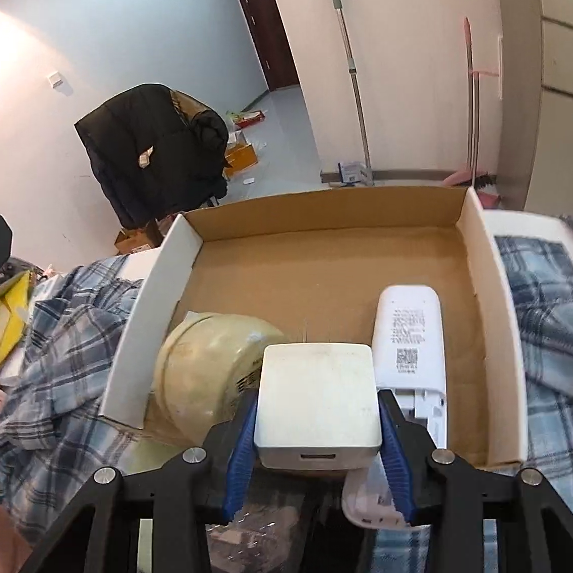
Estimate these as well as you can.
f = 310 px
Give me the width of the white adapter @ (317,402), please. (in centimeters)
about 4.4cm

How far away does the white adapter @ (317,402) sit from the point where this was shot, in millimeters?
about 108mm

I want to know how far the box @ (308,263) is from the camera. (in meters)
about 0.233m

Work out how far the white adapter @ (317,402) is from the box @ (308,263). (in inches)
about 5.7in

